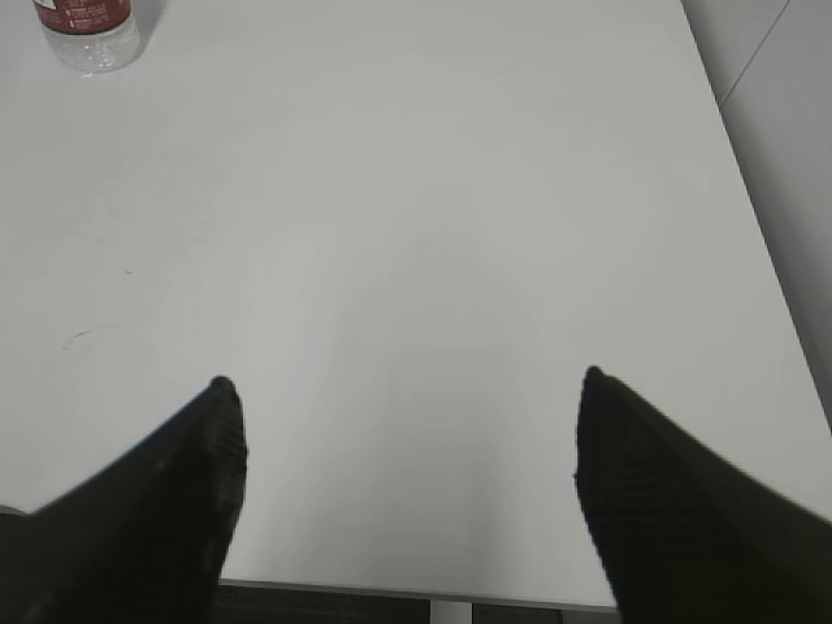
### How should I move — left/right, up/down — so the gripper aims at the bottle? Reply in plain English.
Aligning the claw with the bottle in the end effector's frame takes 8.5 inches left and 1.9 inches up.

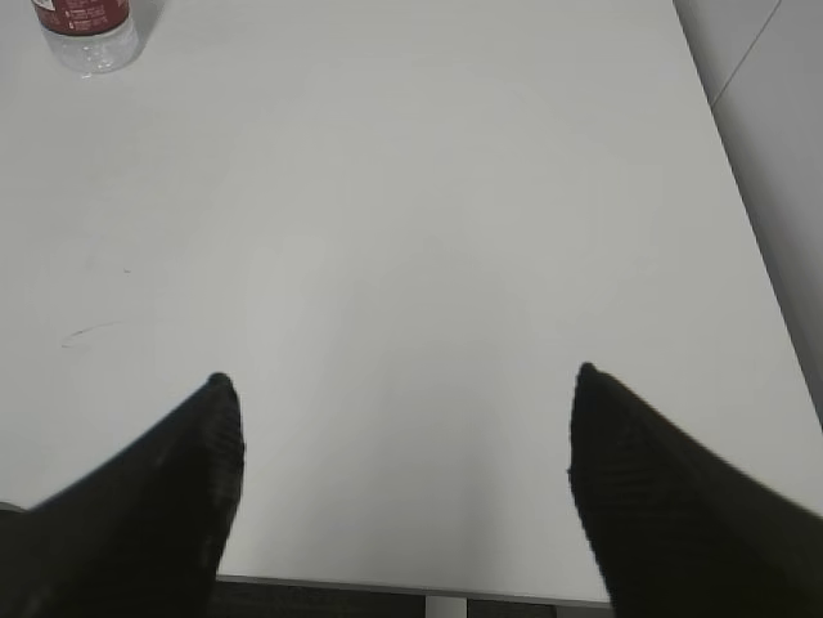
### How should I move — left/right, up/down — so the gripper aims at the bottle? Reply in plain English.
Aligning the claw with the bottle in the end effector's frame takes 8.5 inches left and 1.8 inches up.

